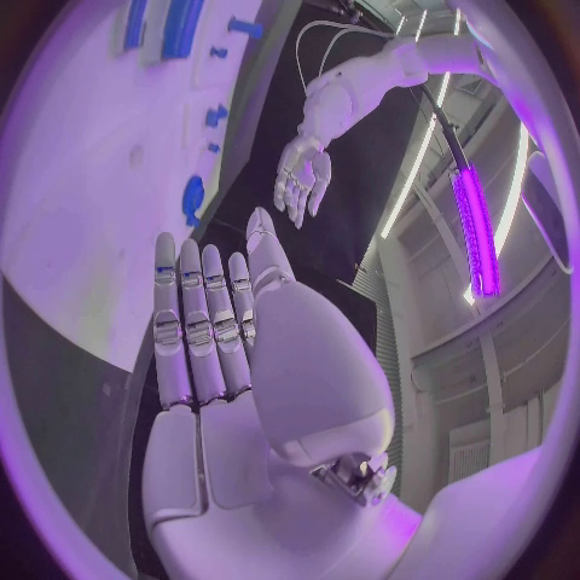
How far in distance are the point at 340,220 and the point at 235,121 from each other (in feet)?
2.703

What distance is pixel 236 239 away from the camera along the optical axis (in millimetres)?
947

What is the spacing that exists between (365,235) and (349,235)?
0.127 meters

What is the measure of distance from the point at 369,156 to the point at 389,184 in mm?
214

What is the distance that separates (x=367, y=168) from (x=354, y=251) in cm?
50.2

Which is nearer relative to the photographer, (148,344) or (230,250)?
(148,344)

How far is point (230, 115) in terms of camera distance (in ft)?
0.883

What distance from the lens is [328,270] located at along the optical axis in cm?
124.0

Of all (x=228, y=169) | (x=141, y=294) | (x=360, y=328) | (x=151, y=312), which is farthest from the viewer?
(x=360, y=328)

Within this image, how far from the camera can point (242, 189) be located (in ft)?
2.676

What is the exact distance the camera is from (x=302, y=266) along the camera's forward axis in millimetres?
1124

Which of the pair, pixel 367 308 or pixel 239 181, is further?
pixel 367 308

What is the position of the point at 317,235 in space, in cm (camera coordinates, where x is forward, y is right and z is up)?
(101.9, 21.5, 28.1)

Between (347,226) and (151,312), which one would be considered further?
(347,226)

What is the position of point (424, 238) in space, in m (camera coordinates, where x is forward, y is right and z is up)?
(1.975, 2.231, 0.646)

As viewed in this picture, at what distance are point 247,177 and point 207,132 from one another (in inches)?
25.03

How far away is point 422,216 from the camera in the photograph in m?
2.049

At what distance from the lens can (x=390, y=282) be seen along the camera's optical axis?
1859 millimetres

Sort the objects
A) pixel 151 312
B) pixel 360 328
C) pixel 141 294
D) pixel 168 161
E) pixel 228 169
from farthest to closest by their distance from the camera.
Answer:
pixel 360 328 > pixel 228 169 > pixel 151 312 > pixel 141 294 > pixel 168 161

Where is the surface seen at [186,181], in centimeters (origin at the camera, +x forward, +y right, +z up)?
(21.9, -15.8, 14.1)

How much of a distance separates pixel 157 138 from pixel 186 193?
0.119 m

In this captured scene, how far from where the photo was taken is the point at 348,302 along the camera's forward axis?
118.2cm

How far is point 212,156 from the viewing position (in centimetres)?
27.9
